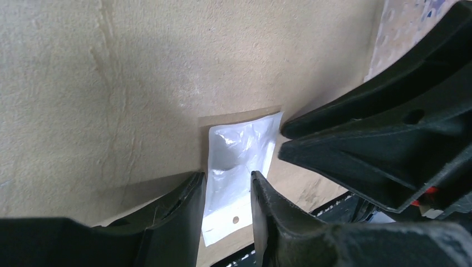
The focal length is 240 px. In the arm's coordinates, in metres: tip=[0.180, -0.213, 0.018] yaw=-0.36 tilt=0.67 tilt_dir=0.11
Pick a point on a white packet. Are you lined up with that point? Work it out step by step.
White packet: pixel (241, 141)
Where the gripper would land, going straight down: (219, 168)
Gap right in the image ≈ 0.017 m
Gap up in the image ≈ 0.015 m
Image right, in the arm's axes = (cos(yaw), sin(yaw)) = (cos(-0.36), sin(-0.36)) = (0.936, -0.352)
Image up, in the arm's axes = (-sin(yaw), cos(yaw)) = (0.352, 0.936)
Move = gap right × image right + gap up × image up = 0.017 × (0.936, -0.352) + 0.015 × (0.352, 0.936) = (0.021, 0.008) m
Target = tip + move = (0.180, -0.213) + (0.021, 0.008) = (0.201, -0.205) m
Distance to move = √(0.021² + 0.008²) = 0.022 m
Lined up (within 0.02 m)? 0.022 ≥ 0.02, so no
